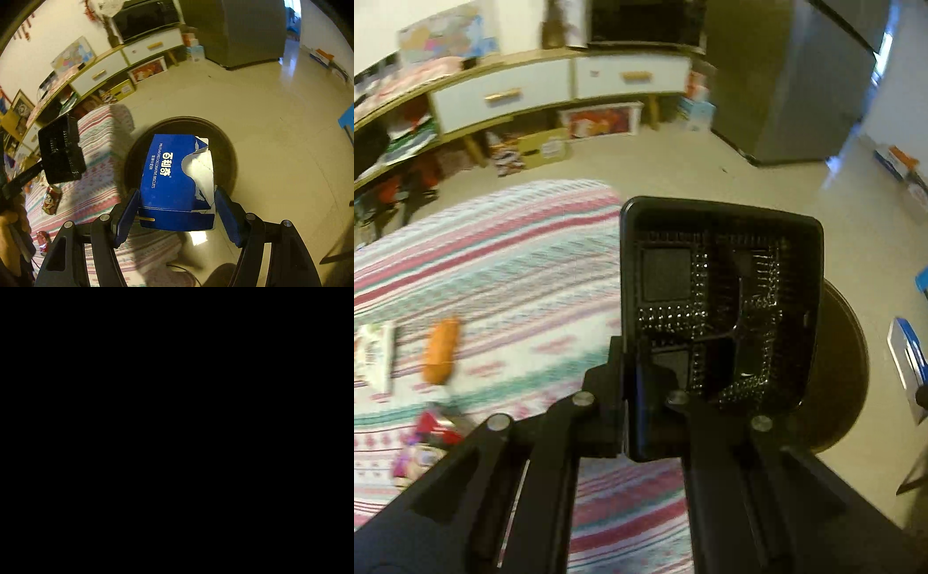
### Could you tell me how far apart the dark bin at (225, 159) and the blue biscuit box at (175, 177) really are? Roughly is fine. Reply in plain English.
Estimated: 19 cm.

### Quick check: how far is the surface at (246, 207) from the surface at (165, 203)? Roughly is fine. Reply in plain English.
I'd say 45 cm.

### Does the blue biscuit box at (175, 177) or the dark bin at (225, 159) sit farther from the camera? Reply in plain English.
My answer is the dark bin.

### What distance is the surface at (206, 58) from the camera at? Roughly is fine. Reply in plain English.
Around 100 cm.

